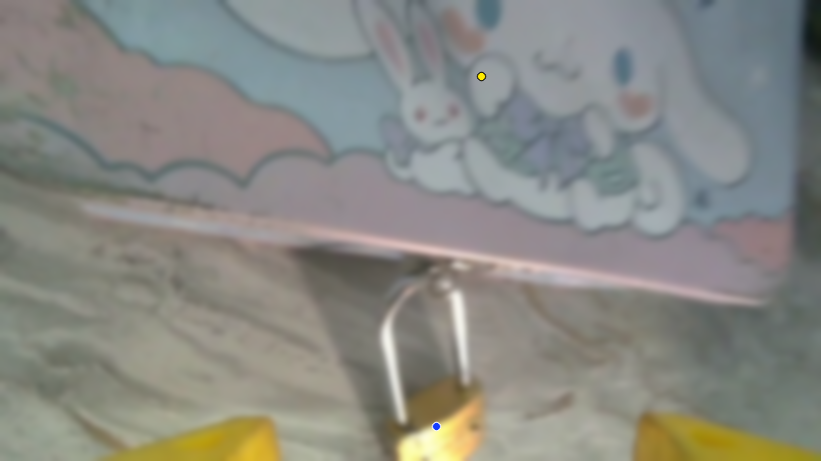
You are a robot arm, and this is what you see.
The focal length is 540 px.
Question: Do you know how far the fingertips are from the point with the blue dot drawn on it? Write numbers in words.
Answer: six centimetres

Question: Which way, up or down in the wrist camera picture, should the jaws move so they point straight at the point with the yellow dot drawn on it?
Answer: up

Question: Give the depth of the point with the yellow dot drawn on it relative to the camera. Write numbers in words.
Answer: ten centimetres

